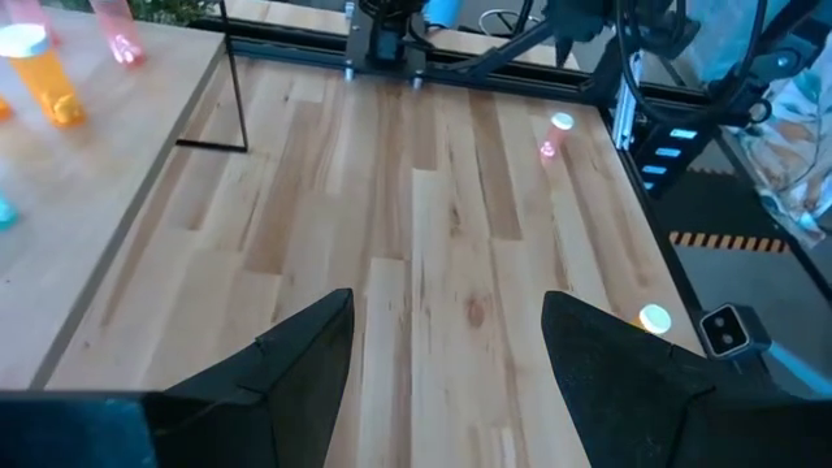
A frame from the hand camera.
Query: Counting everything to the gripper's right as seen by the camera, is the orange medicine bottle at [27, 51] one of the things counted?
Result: no
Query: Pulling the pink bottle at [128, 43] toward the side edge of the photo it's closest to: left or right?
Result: left
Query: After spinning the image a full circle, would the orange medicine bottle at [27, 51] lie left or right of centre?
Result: left
